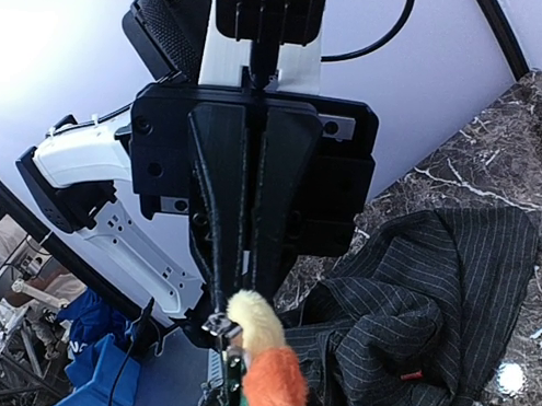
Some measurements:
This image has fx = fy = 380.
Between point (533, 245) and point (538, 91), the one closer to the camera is point (533, 245).
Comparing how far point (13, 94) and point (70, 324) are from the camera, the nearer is point (13, 94).
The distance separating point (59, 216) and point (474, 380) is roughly 502 millimetres.
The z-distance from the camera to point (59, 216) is 413 millimetres.
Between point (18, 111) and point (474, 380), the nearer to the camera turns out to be point (474, 380).
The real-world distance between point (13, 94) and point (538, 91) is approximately 988 millimetres.
